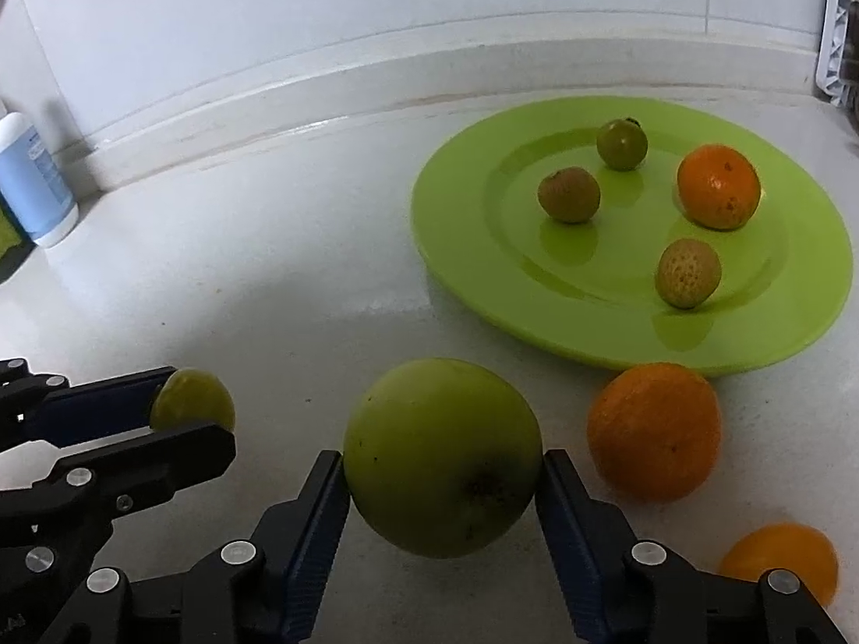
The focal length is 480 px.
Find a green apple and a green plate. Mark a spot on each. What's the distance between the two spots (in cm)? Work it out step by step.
Green apple: at (441, 456), depth ≈ 9.7 cm
Green plate: at (818, 295), depth ≈ 15.3 cm
Offset across the image ≈ 16.0 cm
Depth offset = 15.3 - 9.7 = 5.6 cm
Distance = sqrt(offset across the image^2 + depth offset^2) = sqrt(16.0^2 + 5.6^2) = 17.0 cm
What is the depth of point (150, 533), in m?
0.148
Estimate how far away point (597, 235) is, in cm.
21.2
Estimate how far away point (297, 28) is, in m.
0.311
